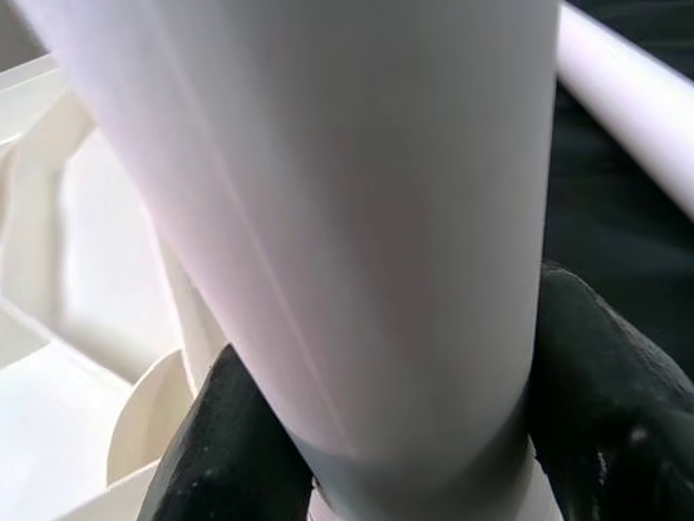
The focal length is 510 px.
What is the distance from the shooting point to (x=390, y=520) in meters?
0.07

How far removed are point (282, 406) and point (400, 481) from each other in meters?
0.02

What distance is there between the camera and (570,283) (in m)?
0.07

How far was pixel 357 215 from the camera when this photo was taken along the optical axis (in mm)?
52

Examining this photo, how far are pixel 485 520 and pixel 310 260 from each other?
0.04 m

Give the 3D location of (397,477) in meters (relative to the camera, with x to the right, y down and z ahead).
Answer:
(0.006, 0.026, 0.061)

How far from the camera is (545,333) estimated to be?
2.60 inches

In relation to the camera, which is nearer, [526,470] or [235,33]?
[235,33]

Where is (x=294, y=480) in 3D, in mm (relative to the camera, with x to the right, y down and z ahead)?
(-7, 28, 64)

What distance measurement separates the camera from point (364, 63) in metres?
0.04

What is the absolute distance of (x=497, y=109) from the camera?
50 millimetres

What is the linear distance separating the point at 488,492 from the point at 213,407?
0.04 metres

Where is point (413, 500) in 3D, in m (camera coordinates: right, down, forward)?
(0.008, 0.030, 0.063)

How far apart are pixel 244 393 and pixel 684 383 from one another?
0.05 m

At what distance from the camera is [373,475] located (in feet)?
0.20

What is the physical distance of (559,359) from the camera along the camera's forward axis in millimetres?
63

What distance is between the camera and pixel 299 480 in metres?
0.07

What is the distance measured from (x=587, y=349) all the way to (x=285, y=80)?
4.7 cm

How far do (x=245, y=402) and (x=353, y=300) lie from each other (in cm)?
2.1

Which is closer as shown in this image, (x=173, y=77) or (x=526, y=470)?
(x=173, y=77)
